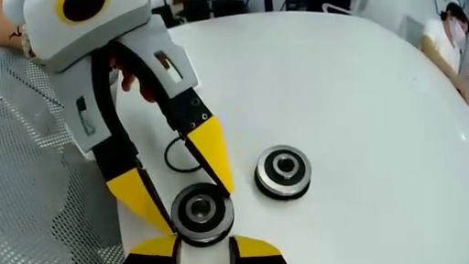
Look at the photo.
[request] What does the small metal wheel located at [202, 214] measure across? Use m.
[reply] Side to side, the width of the small metal wheel located at [202, 214] is about 0.039 meters.
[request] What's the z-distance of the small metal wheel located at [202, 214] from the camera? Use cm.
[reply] In camera coordinates, the small metal wheel located at [202, 214] has a depth of 12.0 centimeters.
